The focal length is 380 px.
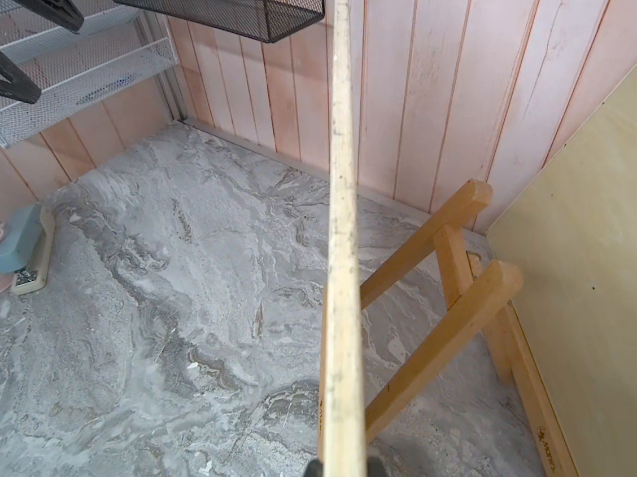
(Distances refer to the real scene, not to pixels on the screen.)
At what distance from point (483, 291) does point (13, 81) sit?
1.145 feet

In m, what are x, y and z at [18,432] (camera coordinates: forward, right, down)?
(0.442, -0.336, 0.206)

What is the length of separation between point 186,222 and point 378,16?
0.42 meters

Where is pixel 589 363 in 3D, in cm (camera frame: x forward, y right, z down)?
(32.3, 24.9, 10.7)

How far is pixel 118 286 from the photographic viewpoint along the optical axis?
58.0 cm

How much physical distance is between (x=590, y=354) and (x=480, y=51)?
0.35m

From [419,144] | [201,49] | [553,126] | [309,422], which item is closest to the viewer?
[309,422]

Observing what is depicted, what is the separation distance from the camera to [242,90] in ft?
2.59

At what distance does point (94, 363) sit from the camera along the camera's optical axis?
0.49m

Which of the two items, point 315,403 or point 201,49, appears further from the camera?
point 201,49

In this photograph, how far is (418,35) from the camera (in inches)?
20.20

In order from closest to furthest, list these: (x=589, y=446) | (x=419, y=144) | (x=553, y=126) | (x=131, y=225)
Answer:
(x=589, y=446) < (x=553, y=126) < (x=419, y=144) < (x=131, y=225)

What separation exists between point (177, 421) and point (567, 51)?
0.58 m

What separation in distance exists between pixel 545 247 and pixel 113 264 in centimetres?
60.4

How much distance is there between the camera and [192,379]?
465 mm

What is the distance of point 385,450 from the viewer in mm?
384

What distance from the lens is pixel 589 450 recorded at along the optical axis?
0.30 m

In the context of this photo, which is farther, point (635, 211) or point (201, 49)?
point (201, 49)

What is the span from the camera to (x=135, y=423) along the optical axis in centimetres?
43.4

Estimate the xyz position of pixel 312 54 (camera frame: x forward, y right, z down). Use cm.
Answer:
(63.9, -0.8, -27.7)

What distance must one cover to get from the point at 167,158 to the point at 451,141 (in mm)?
559

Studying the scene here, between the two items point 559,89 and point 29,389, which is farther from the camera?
point 29,389

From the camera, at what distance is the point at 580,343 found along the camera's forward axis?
0.34 metres
